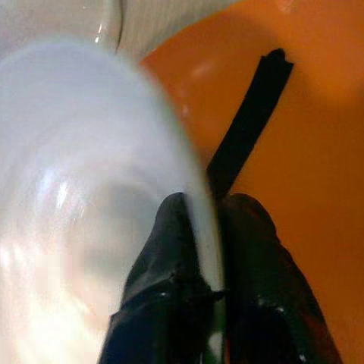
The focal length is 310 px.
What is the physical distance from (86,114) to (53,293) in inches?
3.29

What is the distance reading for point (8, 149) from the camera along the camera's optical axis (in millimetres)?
139

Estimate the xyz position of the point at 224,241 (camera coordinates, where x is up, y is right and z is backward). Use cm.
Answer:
(-1.4, 1.0, -7.2)

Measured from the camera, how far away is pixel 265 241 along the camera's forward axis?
0.07m

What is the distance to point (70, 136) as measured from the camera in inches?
5.12

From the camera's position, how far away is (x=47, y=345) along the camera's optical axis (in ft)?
0.45

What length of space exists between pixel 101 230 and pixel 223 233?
7.5 cm

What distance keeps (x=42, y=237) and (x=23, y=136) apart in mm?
48

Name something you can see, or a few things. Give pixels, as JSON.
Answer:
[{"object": "black strip", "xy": [249, 121]}]

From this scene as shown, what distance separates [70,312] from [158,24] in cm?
17.4

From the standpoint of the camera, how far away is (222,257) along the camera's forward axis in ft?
0.23

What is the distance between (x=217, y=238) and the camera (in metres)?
0.07

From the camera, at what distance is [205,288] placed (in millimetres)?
63

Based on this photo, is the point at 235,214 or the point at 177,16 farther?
the point at 177,16

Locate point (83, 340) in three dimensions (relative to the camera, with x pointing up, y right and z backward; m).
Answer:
(-0.068, -0.043, -0.133)

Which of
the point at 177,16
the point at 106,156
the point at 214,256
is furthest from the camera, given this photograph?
the point at 177,16

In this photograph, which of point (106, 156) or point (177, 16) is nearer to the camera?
point (106, 156)

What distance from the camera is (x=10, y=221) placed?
149mm
